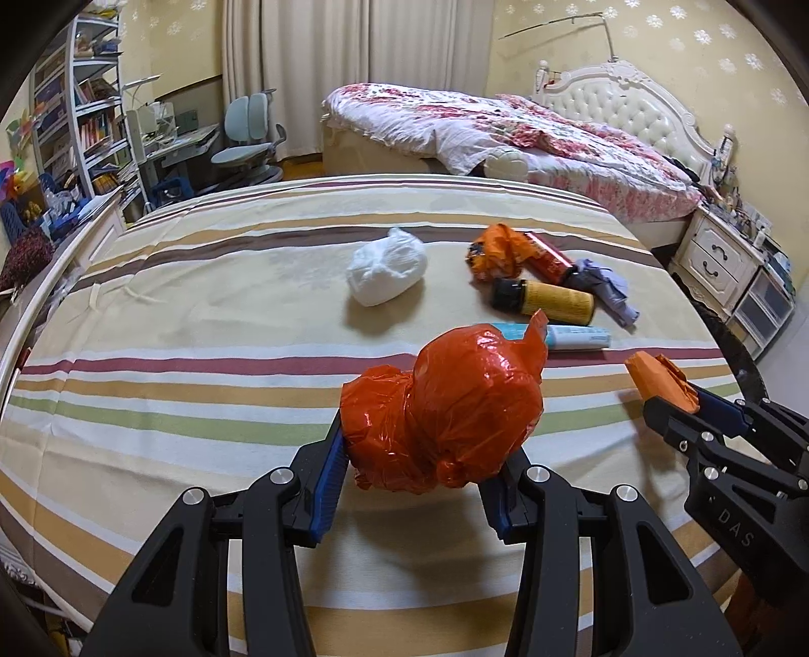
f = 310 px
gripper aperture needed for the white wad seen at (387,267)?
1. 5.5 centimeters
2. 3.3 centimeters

1

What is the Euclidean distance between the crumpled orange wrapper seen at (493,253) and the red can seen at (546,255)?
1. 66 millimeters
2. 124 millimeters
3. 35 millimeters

1

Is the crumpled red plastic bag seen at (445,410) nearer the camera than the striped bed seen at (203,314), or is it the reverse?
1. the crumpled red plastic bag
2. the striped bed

1

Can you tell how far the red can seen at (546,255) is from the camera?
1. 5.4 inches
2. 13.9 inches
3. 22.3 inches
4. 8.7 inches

4

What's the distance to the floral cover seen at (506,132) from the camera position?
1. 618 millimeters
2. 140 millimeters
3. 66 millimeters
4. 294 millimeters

1

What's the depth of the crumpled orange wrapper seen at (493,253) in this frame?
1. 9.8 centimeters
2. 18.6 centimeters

2

